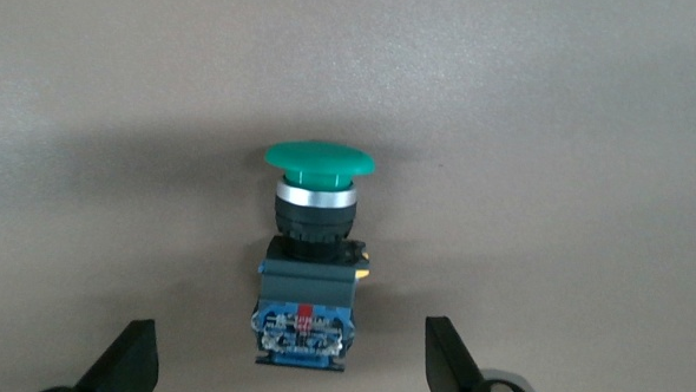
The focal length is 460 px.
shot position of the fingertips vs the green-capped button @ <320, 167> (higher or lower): Lower.
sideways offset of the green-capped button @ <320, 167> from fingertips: 1 centimeter right.
